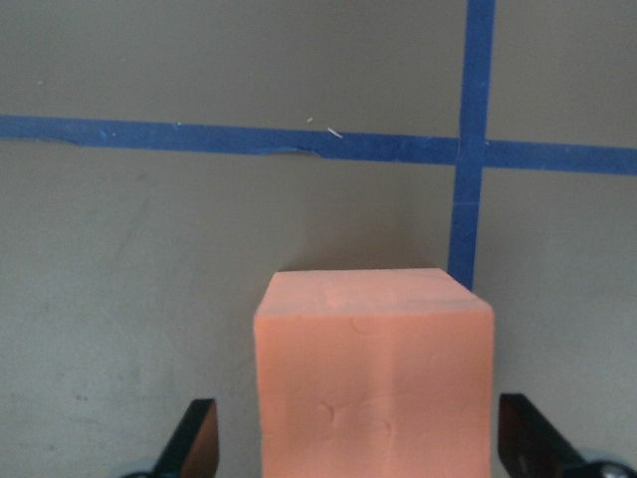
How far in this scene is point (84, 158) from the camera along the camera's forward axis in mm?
171

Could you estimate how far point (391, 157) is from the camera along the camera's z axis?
0.555 feet

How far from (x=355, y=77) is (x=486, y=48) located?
0.048 metres

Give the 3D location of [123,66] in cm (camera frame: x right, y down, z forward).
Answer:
(-7.3, -6.2, 16.7)

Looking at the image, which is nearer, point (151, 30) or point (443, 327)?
point (443, 327)

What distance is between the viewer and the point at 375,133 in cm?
16.8

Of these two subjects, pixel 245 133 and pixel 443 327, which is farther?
pixel 245 133

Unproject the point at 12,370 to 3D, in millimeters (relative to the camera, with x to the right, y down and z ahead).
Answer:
(-124, 54, 182)

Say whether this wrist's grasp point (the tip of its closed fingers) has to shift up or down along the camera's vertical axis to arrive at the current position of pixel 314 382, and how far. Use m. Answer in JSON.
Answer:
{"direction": "up", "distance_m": 0.023}

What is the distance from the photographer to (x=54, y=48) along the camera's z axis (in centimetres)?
16.6

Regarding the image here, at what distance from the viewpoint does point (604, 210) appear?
6.73 inches

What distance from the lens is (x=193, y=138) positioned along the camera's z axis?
0.169 metres

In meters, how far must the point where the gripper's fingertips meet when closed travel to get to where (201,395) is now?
0.064

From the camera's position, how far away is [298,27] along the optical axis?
16.4 centimetres

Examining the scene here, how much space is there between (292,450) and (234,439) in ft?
0.245

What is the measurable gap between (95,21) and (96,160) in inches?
1.96

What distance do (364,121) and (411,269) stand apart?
0.189 feet

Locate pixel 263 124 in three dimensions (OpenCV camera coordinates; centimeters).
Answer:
(-2.2, -4.1, 16.8)

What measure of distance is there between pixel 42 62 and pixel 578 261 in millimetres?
212

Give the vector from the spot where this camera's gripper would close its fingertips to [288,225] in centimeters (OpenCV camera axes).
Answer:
(-2.4, -6.4, 1.3)

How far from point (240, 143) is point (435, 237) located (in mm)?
80

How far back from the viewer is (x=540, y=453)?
111 mm

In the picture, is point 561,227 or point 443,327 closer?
point 443,327

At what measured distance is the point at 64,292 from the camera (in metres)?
0.177

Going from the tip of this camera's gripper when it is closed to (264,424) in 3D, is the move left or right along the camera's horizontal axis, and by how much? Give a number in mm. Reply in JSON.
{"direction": "left", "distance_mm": 26}
